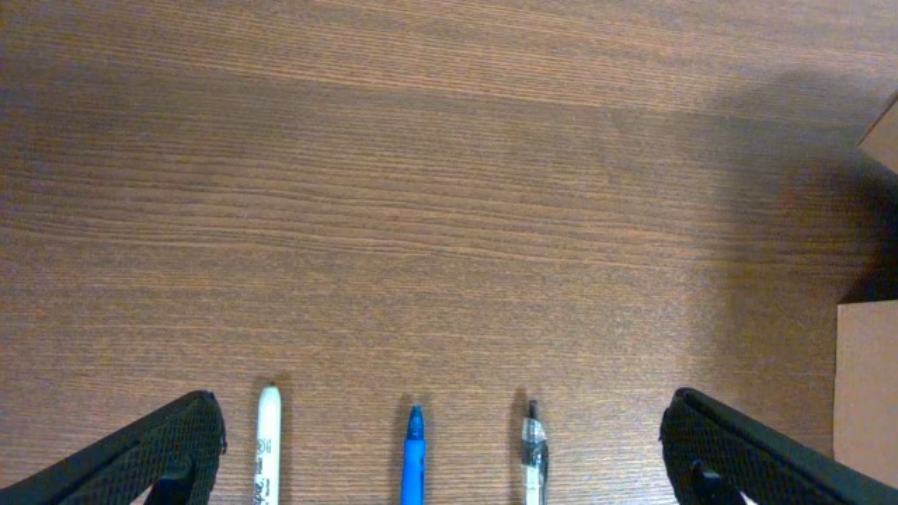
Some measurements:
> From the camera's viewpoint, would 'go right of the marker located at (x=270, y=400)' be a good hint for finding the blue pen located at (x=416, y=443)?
yes
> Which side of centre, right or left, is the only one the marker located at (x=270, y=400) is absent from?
right
